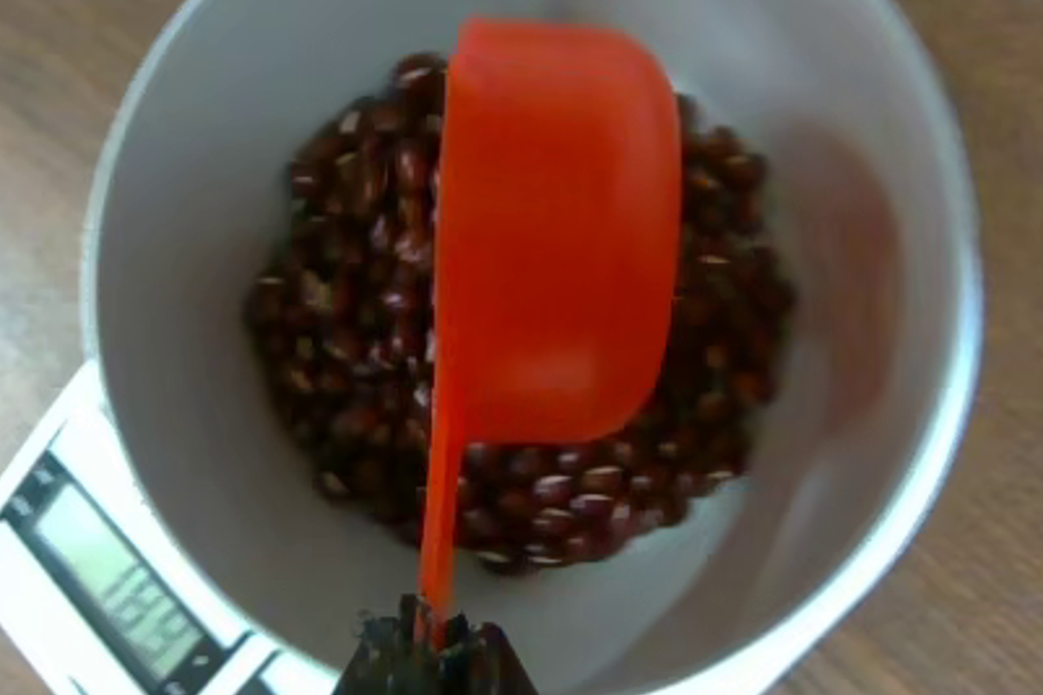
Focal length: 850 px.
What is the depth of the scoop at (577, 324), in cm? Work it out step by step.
Physical size ≈ 2.7 cm
Endpoints: (435, 315), (666, 331)
Size in pixels = √((666 − 435)² + (331 − 315)²) = 232 px
Depth = focal length × physical size ÷ size in pixels = 850 × 2.7 ÷ 232 = 9.9 cm
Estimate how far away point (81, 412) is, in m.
0.20
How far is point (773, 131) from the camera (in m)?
0.14
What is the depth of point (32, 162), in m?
0.23
